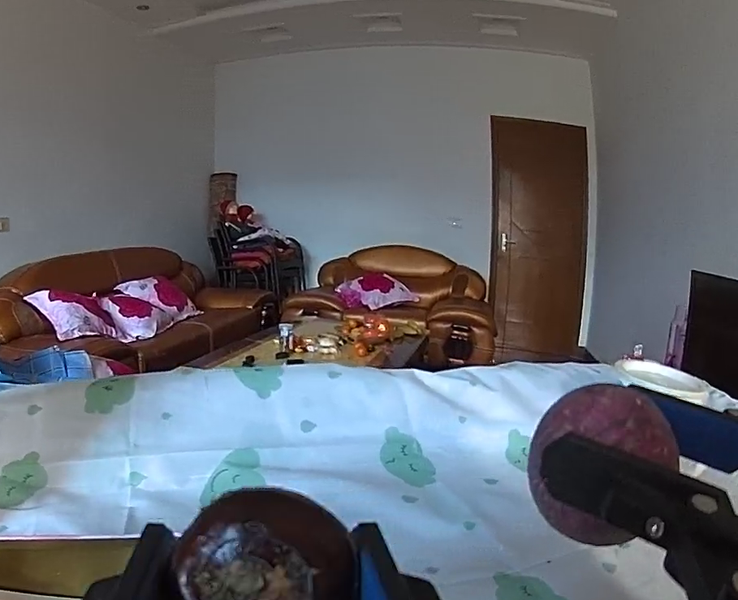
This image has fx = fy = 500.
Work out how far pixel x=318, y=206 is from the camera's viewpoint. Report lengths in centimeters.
451.2 centimeters
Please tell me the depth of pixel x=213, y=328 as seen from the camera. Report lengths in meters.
2.849 meters
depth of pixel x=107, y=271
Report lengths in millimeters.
2837 millimeters
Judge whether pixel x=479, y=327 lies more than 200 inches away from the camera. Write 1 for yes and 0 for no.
0
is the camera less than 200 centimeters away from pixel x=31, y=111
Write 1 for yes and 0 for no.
0
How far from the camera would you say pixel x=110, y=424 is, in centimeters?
35.1 centimeters
